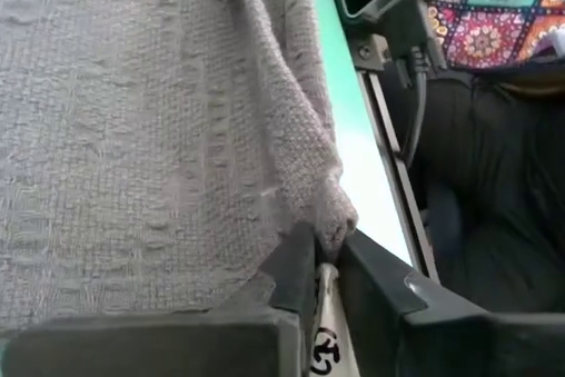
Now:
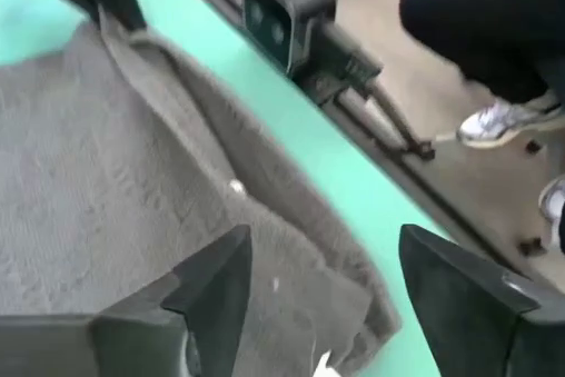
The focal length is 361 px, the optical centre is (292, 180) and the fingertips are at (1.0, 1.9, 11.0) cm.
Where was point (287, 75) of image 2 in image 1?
[345, 21]
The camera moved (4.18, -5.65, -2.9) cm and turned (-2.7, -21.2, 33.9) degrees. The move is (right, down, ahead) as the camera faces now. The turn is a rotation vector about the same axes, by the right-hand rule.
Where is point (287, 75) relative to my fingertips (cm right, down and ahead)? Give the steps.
Same point in image 1: (345, 21)
Lens distortion: small
Without the rotation = (345, 21) rotated by (2.7, 21.2, -33.9) degrees = (370, -56)
Parallax in y = -56 − 75 = -131 px
Pixels from centre = -56 − 180 = -236 px
Depth = (focal length × move down − pixels from centre × move ahead) ÷ parallax = (361 × (-5.65) − (-236) × (-2.9)) ÷ (-131) = (-2039.65 − 684.4) ÷ (-131) = -2724.05 ÷ (-131) = 20.8 cm
Right of the camera = (x − centre x) × depth ÷ focal length = (287 − 292) × 20.8 ÷ 361 = -0.3 cm
Down from the camera = (y − centre y) × depth ÷ focal length = (75 − 180) × 20.8 ÷ 361 = -6.0 cm
From the fingertips = (right, down, depth) − fingertips = (-0.3, -6.0, 20.8) − (1.0, 1.9, 11.0) = (-1.3, -7.9, 9.8) cm
Would the fingertips close on that exact spot? no
